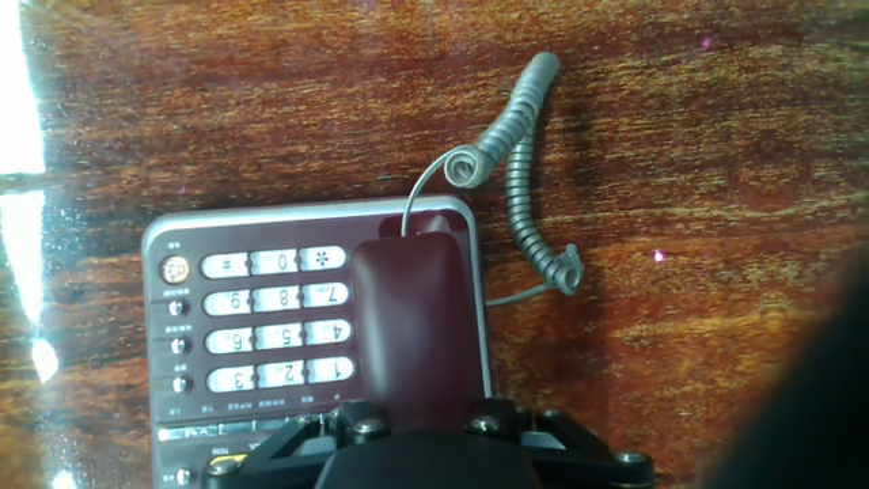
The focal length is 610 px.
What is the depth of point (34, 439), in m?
0.332
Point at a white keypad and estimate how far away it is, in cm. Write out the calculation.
Pixel: (231, 379)
Endpoints: (206, 381), (252, 377)
Size in pixels = sqrt((252 - 206)^2 + (381 - 377)^2) = 46 px
True size: about 2.2 cm
Depth = focal length * true size / size in pixels = 610 * 2.2 / 46 = 29.2 cm
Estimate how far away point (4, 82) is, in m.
0.314
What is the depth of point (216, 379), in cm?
29.4
